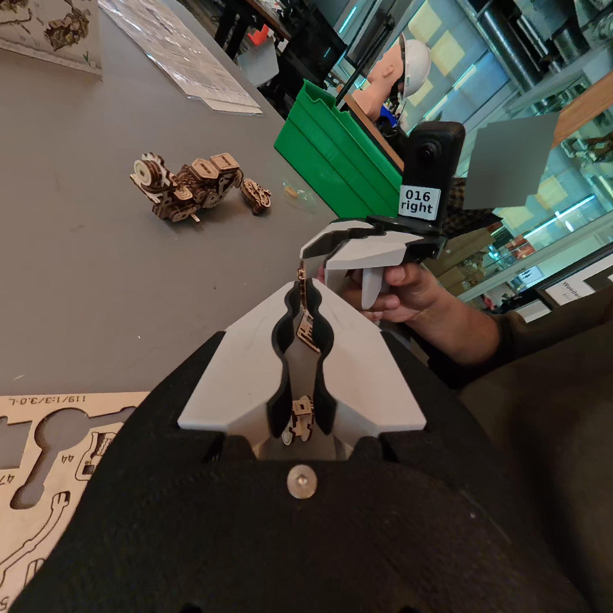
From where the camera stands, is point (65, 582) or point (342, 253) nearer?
point (65, 582)

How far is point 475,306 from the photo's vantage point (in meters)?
4.330

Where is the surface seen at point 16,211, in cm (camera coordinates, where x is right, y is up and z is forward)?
(-15.4, 5.1, 13.7)

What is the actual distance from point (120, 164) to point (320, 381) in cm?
23.4

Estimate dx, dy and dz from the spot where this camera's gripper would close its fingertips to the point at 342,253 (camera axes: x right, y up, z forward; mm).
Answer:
(23, 19, 9)

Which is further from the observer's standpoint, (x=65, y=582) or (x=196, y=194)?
(x=196, y=194)

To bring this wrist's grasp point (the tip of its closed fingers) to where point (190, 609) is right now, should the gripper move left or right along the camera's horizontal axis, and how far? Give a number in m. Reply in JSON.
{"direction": "left", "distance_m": 0.017}

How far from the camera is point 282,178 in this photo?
15.58 inches

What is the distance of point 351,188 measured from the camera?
43.4 centimetres

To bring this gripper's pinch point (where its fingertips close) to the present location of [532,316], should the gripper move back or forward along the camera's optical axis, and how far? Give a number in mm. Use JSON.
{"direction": "forward", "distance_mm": 1088}

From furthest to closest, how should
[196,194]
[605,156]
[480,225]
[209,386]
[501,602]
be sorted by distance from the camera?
[605,156] > [480,225] > [196,194] > [209,386] > [501,602]

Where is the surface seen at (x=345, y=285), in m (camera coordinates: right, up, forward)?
(0.040, 0.021, 0.261)

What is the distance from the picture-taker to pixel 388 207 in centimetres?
42.9

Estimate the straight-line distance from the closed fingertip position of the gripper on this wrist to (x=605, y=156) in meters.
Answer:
5.976

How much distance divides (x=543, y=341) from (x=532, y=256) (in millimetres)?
3878

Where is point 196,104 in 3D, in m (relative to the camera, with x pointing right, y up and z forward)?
(-0.144, 0.266, 0.338)

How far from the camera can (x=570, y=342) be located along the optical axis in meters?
0.274

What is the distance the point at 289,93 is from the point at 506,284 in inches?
159.13

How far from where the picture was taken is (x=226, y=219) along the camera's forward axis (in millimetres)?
252

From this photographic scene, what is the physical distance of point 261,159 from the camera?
15.02 inches

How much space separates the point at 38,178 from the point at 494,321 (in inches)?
19.29

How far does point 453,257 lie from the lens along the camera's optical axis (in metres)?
3.971

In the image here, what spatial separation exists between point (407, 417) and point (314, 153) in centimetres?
45.5

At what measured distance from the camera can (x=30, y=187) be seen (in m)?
0.148

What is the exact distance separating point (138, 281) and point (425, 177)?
0.250 metres

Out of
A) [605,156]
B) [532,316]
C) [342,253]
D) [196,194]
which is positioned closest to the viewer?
[342,253]

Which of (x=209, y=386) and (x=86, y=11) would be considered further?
(x=86, y=11)
